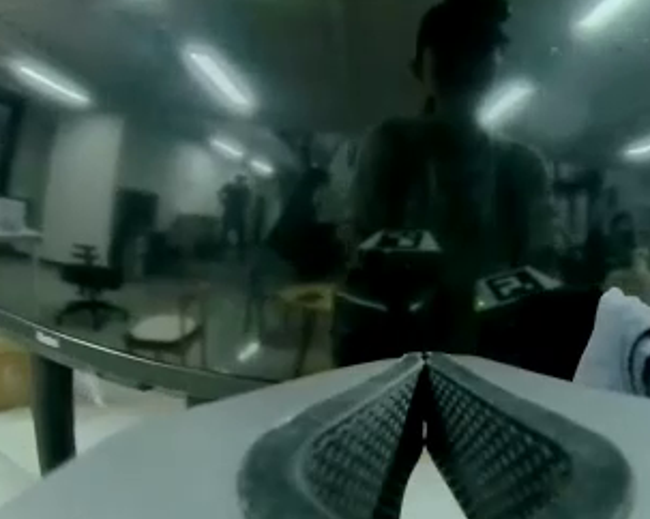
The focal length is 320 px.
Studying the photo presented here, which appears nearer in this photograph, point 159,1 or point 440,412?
point 440,412

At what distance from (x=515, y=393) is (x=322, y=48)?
2835 mm

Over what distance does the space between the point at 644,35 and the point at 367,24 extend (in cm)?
210.7

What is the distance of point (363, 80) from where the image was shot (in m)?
2.53

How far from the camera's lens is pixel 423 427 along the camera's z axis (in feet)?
0.35

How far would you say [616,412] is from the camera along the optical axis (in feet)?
0.18

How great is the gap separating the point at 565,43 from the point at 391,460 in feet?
9.13

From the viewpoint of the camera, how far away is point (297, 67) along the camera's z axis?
2.65 metres

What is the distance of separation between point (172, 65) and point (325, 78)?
56.94 inches

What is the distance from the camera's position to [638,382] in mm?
102

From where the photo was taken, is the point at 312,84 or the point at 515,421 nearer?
the point at 515,421

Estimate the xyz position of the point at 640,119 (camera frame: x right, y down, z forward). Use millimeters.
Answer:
(3018, -1278, 1963)

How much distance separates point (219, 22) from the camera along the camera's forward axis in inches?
85.71

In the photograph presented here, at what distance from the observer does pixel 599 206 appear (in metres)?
2.21

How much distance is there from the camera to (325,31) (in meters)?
2.10

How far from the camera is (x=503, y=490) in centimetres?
6.7

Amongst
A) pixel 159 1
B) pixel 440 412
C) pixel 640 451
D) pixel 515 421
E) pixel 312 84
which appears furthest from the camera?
pixel 312 84

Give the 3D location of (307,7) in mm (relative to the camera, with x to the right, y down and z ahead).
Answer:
(-218, -1732, 1884)

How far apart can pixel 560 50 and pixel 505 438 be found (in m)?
2.82

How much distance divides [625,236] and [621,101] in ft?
4.42

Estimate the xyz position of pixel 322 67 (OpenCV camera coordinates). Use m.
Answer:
(-0.091, -1.681, 2.585)

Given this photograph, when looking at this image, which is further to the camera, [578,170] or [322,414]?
[578,170]

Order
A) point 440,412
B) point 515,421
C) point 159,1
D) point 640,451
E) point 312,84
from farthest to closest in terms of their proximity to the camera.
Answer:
point 312,84, point 159,1, point 440,412, point 515,421, point 640,451
